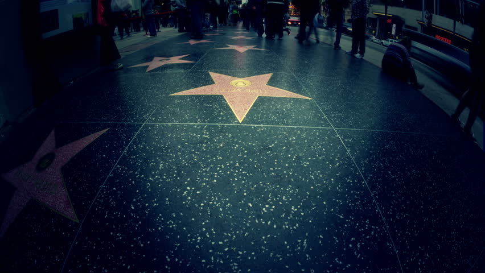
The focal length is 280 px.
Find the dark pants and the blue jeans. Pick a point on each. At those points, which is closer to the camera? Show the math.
Dark pants: at (107, 47), depth ≈ 343.3 cm
Blue jeans: at (338, 28), depth ≈ 474.5 cm
Comparison: 343.3 < 474.5
Answer: dark pants
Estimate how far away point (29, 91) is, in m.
2.40
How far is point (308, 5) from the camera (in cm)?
522.9
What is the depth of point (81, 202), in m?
1.61
